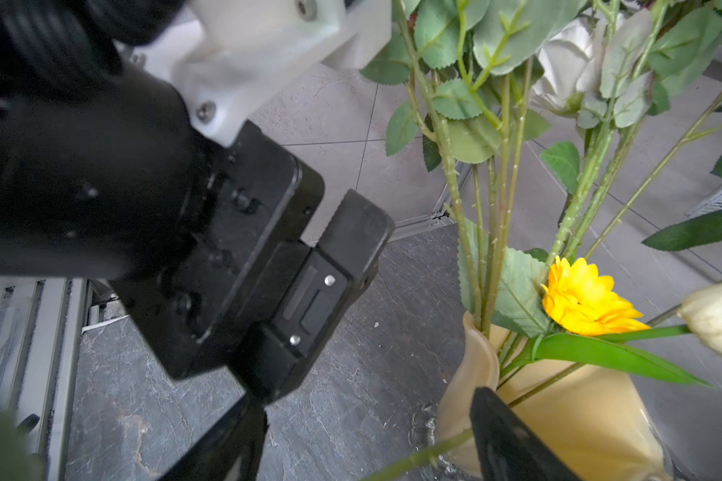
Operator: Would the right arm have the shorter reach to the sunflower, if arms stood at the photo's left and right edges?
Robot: yes
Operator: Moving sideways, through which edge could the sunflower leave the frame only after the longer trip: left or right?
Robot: left
